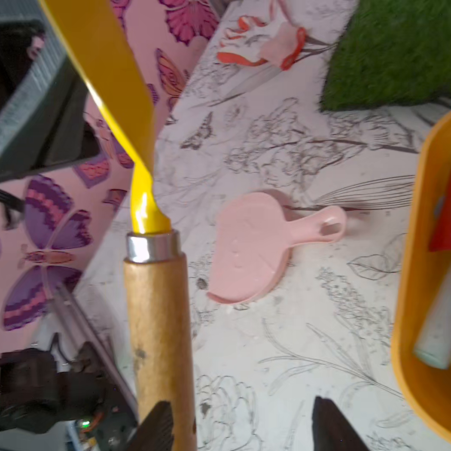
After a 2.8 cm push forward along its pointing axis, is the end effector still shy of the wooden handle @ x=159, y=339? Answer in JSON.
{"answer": false}
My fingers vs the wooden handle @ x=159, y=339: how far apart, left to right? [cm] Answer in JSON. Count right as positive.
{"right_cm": -3.0}
